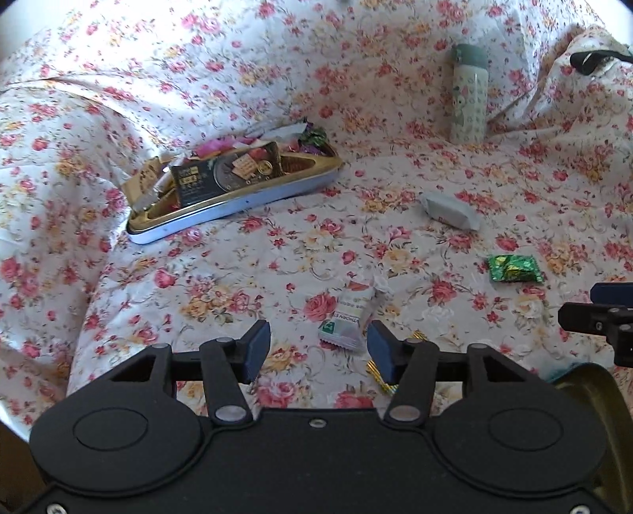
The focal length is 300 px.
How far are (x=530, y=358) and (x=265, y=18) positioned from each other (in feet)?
1.61

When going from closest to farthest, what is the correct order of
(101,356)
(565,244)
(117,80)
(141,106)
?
(101,356) → (565,244) → (117,80) → (141,106)

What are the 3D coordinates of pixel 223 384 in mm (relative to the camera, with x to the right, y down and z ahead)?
(-26, 34, 71)

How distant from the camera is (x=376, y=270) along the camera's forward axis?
271 millimetres

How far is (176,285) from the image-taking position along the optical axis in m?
0.28

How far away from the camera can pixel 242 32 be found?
31.3 centimetres

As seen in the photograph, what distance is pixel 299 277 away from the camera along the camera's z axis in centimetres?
27.5

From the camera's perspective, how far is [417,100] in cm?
47.6

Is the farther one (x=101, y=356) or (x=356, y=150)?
(x=356, y=150)

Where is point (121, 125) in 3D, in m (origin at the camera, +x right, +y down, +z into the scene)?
(-0.329, -0.220, 0.372)

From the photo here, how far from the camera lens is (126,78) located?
1.079 ft

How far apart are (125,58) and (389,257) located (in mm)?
461

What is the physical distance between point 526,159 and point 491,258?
0.943 feet

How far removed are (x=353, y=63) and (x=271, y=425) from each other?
496mm

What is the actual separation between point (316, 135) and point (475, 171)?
0.799 feet

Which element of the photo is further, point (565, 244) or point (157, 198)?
point (157, 198)

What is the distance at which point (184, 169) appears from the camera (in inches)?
13.00

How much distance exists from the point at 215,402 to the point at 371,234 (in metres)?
0.26

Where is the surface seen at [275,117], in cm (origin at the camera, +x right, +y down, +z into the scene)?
(-7.8, -24.6, 47.3)

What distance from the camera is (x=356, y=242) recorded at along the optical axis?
29.9 cm

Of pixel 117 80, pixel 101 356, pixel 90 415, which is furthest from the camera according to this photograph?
pixel 117 80

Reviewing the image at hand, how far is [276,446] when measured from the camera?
51 millimetres
